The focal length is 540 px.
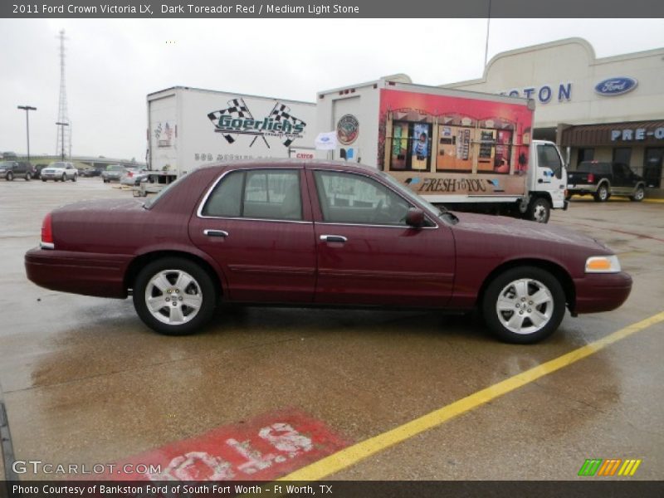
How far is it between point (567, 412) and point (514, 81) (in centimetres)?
3021

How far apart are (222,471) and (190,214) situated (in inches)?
94.9

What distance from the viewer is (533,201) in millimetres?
13094

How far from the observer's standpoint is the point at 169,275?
4.55 m

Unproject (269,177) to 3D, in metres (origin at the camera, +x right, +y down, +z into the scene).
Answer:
(-0.54, -0.62, 4.66)

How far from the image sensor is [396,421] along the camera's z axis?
10.7 feet

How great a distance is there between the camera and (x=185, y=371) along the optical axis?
12.9 feet

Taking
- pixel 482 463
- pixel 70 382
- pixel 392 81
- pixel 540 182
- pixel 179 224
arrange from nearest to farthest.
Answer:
pixel 482 463, pixel 70 382, pixel 179 224, pixel 392 81, pixel 540 182

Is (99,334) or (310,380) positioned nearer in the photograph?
(310,380)

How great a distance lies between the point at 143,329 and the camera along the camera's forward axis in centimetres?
487

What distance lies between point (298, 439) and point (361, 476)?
0.48m

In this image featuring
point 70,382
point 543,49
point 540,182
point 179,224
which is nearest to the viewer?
point 70,382

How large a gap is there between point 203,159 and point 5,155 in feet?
227

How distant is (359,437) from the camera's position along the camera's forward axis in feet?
10.0

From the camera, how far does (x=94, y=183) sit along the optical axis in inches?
1630

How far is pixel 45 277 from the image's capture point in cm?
461

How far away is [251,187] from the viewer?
4645mm

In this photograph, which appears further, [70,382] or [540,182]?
[540,182]

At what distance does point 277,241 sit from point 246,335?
3.02 ft

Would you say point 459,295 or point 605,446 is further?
point 459,295

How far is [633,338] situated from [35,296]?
6081 millimetres

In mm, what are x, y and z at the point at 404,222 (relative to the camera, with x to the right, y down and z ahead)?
(614, -221, 4559)

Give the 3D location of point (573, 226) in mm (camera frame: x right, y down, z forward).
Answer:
(6549, -618, 14602)
